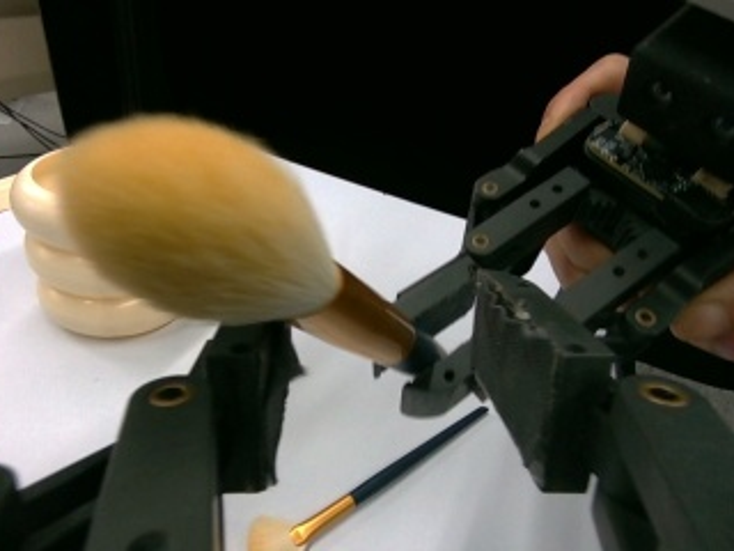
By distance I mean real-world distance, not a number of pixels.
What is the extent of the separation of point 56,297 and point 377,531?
0.23 meters

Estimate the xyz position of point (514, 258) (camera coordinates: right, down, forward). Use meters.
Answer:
(0.049, -0.006, 0.168)

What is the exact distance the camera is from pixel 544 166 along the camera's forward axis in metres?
0.17

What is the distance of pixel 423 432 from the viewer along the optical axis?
0.29 meters

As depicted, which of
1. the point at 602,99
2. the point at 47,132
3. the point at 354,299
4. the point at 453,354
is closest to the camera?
the point at 354,299

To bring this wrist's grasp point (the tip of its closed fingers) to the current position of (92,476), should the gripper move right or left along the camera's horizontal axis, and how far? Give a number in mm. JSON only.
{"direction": "left", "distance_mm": 43}

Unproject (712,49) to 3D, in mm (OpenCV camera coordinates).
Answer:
(93, -61, 137)

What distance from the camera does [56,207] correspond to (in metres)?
0.26

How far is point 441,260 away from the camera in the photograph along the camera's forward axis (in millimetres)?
443

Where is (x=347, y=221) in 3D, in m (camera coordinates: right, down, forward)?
(-0.020, -0.052, 0.481)

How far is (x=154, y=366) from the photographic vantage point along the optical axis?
302 mm

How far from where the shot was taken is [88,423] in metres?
0.26

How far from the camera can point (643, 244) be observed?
6.11 inches

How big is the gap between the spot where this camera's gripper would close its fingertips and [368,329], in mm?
17

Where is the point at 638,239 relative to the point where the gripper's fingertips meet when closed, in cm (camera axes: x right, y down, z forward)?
(7.9, -1.9, 4.3)

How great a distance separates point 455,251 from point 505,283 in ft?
1.23

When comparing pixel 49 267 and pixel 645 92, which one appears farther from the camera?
pixel 49 267

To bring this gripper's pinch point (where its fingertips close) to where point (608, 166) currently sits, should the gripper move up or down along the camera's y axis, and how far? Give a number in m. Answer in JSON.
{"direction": "up", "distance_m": 0.044}

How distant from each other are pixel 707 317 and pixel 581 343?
0.11 m

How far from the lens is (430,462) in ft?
0.91

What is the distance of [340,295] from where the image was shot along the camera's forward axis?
0.09 meters

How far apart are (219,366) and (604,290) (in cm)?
11.6

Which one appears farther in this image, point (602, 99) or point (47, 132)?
point (47, 132)

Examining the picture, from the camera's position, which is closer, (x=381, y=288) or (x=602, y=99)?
(x=602, y=99)

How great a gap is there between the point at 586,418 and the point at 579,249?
0.14 metres

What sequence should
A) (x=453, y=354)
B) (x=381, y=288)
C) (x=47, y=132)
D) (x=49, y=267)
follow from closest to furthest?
(x=453, y=354), (x=49, y=267), (x=381, y=288), (x=47, y=132)

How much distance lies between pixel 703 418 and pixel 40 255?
316 mm
